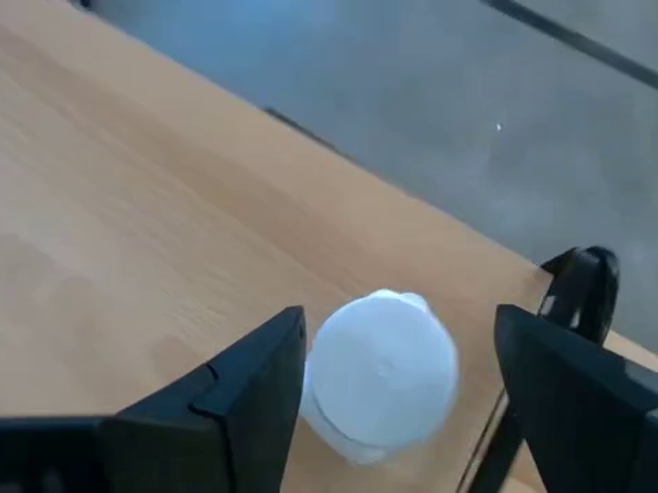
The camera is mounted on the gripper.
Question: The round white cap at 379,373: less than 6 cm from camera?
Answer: no

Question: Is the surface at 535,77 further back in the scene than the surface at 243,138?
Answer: yes

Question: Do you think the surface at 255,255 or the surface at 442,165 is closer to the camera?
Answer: The surface at 255,255 is nearer the lens.

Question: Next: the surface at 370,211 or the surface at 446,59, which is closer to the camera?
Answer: That's the surface at 370,211.

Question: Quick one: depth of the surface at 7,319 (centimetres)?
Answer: Depth: 20.0 cm.

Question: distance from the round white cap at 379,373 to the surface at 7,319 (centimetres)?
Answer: About 17.2 cm.

